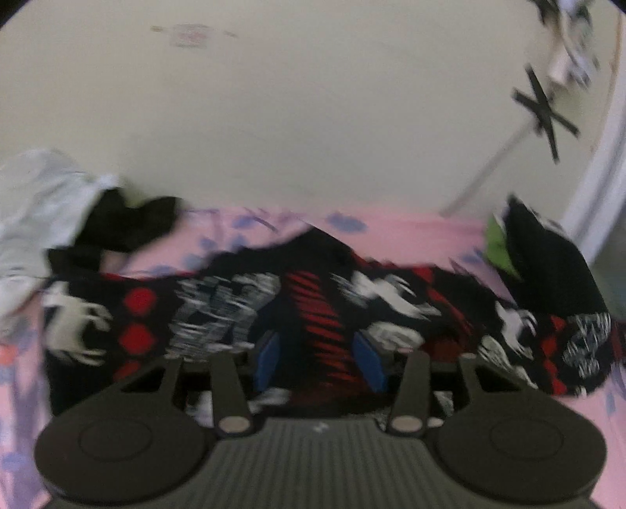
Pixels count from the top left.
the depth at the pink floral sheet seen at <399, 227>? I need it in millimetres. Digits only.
381
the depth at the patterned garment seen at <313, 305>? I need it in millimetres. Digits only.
210
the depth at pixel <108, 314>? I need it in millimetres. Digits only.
160
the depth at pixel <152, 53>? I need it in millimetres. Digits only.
193
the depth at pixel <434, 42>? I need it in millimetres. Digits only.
237
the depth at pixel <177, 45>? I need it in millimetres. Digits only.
195
